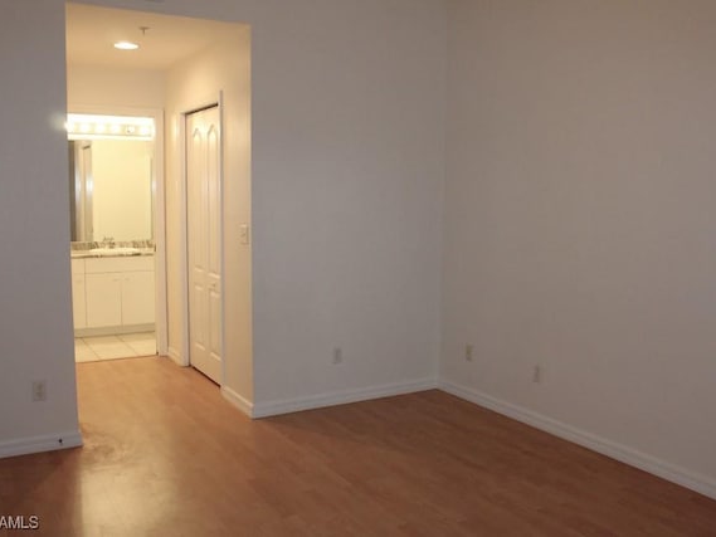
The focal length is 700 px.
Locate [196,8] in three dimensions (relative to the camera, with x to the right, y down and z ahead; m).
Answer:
(-0.97, -1.56, 4.20)

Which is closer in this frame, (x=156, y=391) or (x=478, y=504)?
(x=478, y=504)

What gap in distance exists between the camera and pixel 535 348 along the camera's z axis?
4464mm

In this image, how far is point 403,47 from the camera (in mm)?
4923

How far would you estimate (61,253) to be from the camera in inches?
155

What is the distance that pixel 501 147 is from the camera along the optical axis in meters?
4.65

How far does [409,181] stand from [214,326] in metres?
1.83

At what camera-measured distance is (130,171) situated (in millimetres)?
7275

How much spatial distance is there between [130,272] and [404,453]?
420 cm

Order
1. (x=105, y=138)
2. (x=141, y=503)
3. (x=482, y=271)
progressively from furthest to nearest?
(x=105, y=138) → (x=482, y=271) → (x=141, y=503)

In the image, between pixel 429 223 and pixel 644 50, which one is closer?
pixel 644 50

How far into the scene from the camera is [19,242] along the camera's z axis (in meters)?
3.82

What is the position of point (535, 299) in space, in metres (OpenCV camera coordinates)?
(1.13, 0.20, 4.45)

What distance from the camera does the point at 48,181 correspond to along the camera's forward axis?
12.7 feet

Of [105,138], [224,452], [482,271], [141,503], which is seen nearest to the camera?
[141,503]

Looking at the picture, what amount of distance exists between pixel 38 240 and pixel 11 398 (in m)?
0.88

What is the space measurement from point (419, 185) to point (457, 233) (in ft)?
1.45

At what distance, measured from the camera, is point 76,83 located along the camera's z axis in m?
5.67

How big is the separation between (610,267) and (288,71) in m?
2.33

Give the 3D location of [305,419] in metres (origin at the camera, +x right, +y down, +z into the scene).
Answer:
(-0.35, 0.99, 4.59)

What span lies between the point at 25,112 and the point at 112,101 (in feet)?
6.91

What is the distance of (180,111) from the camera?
5.64 m
